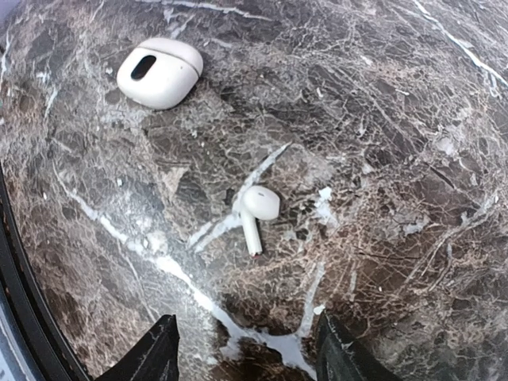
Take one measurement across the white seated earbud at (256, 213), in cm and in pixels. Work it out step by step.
True size ~ 2.6 cm
Endpoints: (245, 239), (268, 189)
Size in the image = sqrt((268 - 245)**2 + (239 - 189)**2) = 55 px
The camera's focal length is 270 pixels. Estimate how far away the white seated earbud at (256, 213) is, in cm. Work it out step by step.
Depth = focal length * true size / size in the image = 270 * 2.6 / 55 = 12.8 cm
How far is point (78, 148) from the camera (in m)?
0.163
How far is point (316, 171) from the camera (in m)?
0.130
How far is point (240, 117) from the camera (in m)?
0.144
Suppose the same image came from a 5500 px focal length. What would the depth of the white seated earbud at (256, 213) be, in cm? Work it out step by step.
Depth = focal length * true size / size in the image = 5500 * 2.6 / 55 = 260.0 cm
